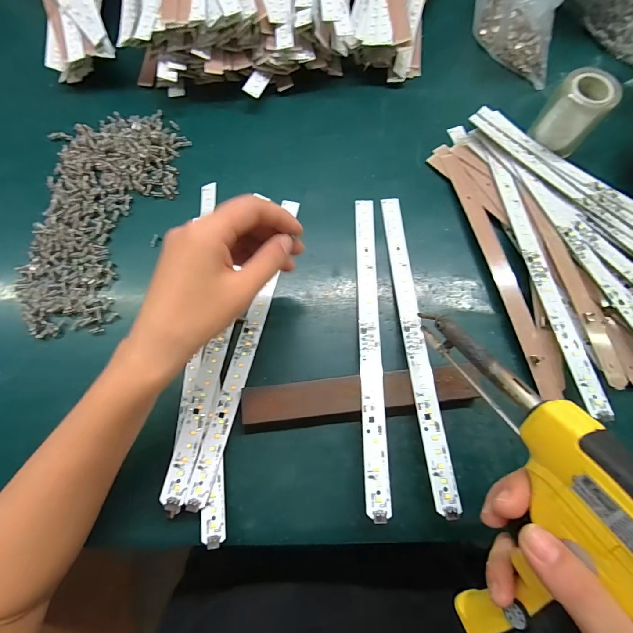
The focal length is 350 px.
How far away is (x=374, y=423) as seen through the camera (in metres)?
0.28

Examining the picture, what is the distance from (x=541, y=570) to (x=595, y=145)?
0.45 meters

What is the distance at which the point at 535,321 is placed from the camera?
0.32 metres

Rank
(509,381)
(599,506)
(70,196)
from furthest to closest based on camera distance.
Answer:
(70,196) > (509,381) > (599,506)

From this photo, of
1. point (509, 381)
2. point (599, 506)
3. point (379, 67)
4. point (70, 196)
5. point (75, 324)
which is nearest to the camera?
point (599, 506)

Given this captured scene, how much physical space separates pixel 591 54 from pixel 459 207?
12.34 inches

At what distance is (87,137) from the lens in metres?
0.38

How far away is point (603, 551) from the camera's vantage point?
0.16 meters

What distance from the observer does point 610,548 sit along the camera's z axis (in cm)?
15.3

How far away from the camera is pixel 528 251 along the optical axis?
13.02 inches

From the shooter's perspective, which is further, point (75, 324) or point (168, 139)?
point (168, 139)

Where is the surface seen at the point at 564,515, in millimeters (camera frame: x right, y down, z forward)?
(119, 95, 169)

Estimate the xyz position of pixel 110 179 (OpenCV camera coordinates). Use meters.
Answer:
(-0.213, -0.142, 0.366)

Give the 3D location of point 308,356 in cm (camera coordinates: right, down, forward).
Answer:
(-0.7, 3.6, 31.6)

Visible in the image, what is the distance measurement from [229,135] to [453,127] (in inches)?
9.81

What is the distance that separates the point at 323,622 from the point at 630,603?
0.925 feet

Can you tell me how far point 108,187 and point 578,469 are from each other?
441mm

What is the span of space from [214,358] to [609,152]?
474mm

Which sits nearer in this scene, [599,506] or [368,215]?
[599,506]

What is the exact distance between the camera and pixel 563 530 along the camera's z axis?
17.0cm

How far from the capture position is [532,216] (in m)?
0.34

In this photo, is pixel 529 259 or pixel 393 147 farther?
pixel 393 147

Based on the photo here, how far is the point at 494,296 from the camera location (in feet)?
1.08
